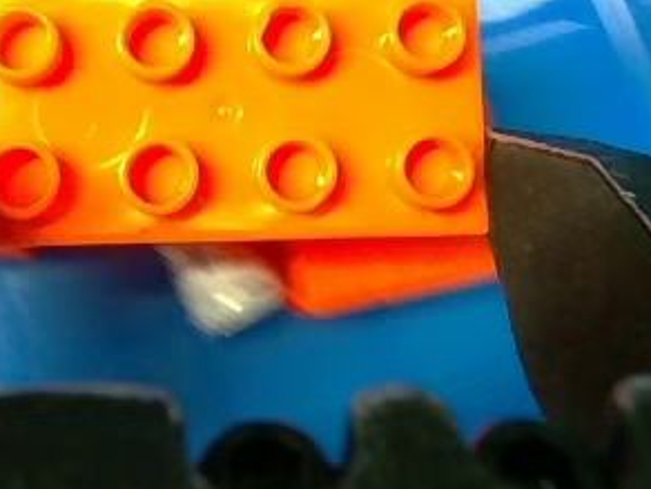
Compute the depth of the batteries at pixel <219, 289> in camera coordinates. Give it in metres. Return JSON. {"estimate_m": 0.112}
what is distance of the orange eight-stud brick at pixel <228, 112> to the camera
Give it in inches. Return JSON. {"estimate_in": 3.9}
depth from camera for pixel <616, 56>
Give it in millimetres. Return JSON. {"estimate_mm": 141}
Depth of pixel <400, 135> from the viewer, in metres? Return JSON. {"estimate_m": 0.103}
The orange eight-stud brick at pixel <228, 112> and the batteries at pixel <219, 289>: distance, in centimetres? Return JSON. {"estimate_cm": 2.5}
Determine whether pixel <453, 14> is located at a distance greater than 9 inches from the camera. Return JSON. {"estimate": false}
